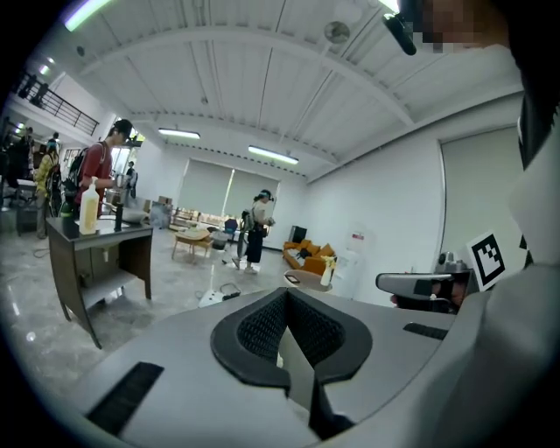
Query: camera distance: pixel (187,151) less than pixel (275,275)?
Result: No.
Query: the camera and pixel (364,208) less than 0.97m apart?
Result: No.
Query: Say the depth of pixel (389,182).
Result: ~1.68m.
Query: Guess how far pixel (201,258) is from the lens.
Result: ~2.31m.
